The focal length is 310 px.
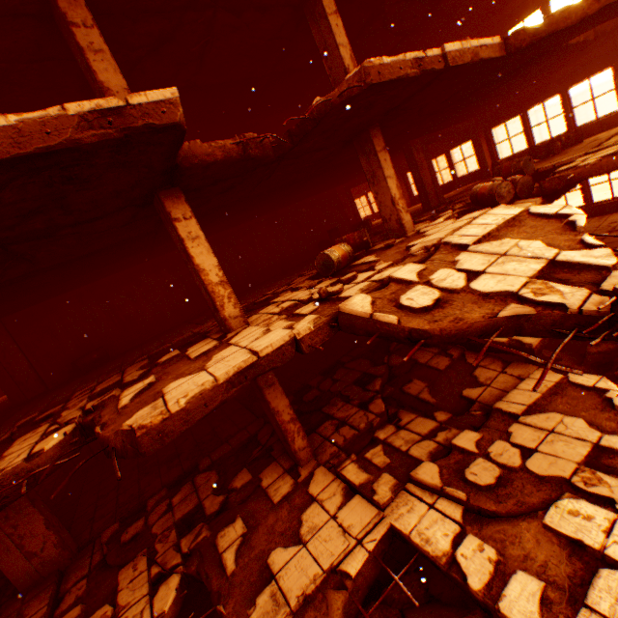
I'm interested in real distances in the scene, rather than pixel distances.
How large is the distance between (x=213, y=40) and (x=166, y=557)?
1043cm

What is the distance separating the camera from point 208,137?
1117cm

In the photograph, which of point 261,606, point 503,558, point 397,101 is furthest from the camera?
point 397,101

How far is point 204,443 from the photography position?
877cm

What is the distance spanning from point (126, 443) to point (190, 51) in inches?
313

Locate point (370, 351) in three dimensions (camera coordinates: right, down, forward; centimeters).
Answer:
(201, 138, 1012)

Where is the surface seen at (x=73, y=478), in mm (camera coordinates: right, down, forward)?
(-7907, 5699, 10391)

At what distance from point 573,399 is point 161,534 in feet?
27.2

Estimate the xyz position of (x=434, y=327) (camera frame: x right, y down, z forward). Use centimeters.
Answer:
(136, 20, 335)

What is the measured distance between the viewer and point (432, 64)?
214 inches

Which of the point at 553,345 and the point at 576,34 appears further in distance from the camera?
the point at 553,345

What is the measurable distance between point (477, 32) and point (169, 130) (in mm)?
15559

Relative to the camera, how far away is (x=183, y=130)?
11.7 ft

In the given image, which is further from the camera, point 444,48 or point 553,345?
point 553,345

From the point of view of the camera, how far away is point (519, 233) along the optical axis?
4.93 meters

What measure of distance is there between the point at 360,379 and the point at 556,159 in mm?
8996

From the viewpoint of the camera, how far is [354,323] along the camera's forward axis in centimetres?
399

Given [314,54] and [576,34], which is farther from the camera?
[314,54]

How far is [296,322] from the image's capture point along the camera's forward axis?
184 inches

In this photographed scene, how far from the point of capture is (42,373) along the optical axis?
1026 centimetres

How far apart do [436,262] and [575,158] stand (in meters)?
6.83

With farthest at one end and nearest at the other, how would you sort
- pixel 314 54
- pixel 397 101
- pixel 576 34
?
pixel 314 54
pixel 576 34
pixel 397 101

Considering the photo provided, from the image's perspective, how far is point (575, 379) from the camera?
6.17 meters
